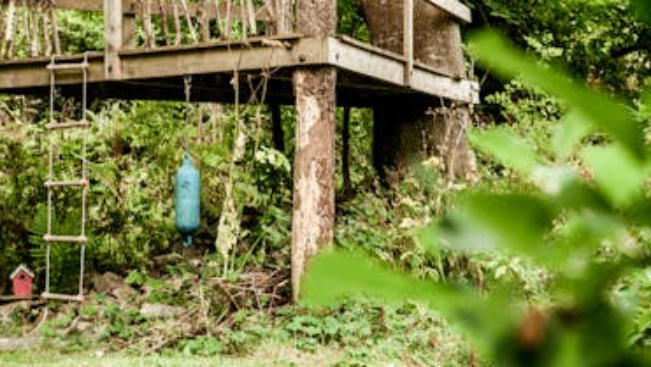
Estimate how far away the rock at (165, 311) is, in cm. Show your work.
Edges: (139, 310), (185, 311)
True size ≈ 32.5 cm
Apparent size = √((185 - 139)² + (311 - 310)²) = 46 px
Focal length ≈ 1220 px
Depth = focal length · true size / apparent size = 1220 · 32.5 / 46 = 862.0 cm
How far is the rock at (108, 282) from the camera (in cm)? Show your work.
Edges: (91, 285), (124, 280)
True size ≈ 26.5 cm
Apparent size = √((124 - 91)² + (285 - 280)²) = 33 px
Depth = focal length · true size / apparent size = 1220 · 26.5 / 33 = 979.7 cm
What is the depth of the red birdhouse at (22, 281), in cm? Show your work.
Edges: (22, 264), (22, 299)
True size ≈ 26.8 cm
Apparent size = 299 - 264 = 35 px
Depth = focal length · true size / apparent size = 1220 · 26.8 / 35 = 934.2 cm
